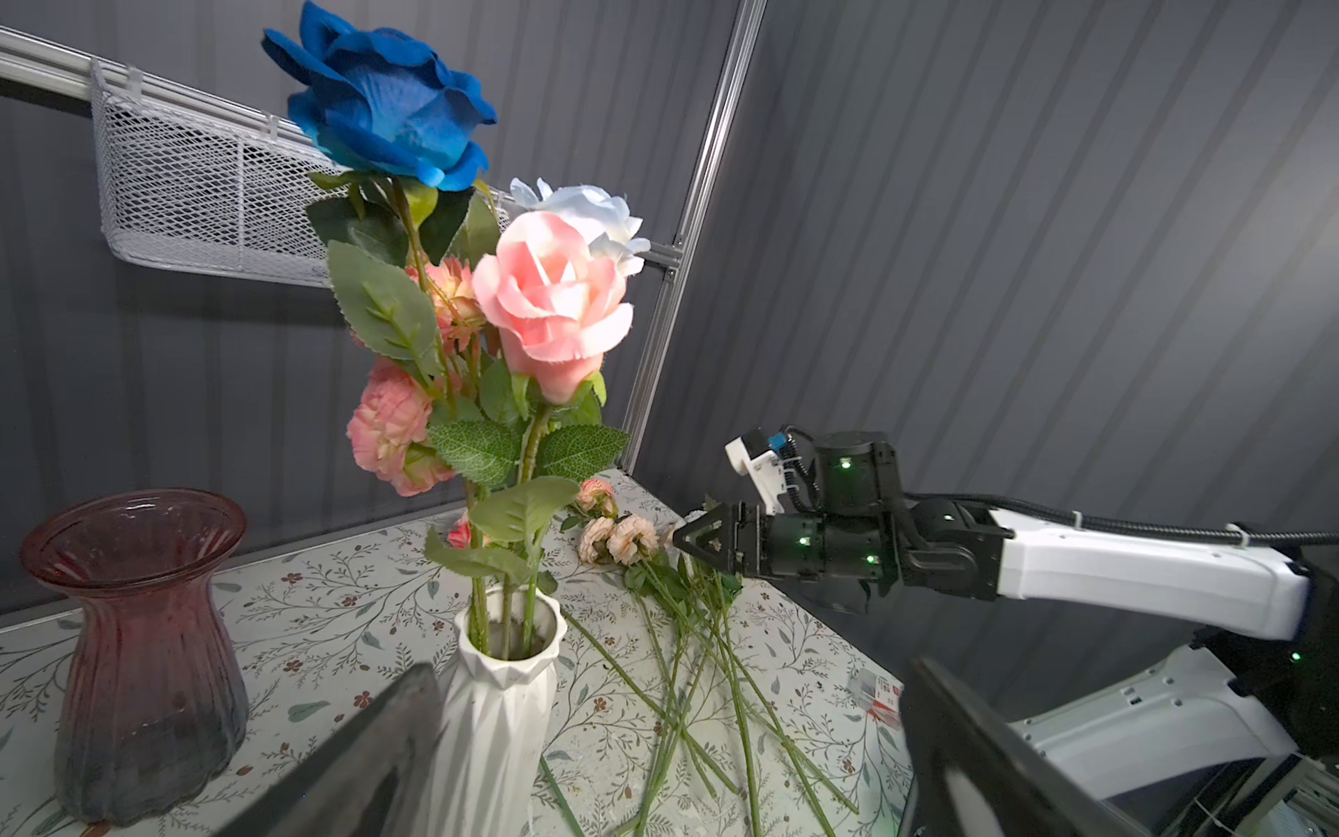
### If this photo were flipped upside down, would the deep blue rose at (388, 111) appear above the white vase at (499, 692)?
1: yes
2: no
2: no

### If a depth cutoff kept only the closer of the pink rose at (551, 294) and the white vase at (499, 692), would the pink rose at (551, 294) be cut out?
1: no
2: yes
1: no

